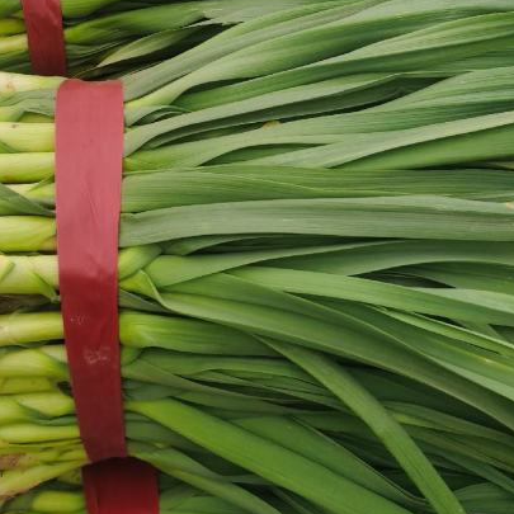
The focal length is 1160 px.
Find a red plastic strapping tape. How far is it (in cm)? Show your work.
Pixel: (92, 254)
Opposite edges: (85, 81), (99, 460)
Apparent span = √((99 - 85)² + (460 - 81)²) = 379 px
Actual span ≈ 20.0 cm
Distance = focal length × actual span / apparent span = 1160 × 20.0 / 379 = 61.2 cm
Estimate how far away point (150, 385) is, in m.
0.622
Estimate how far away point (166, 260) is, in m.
0.605
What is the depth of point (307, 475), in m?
0.606
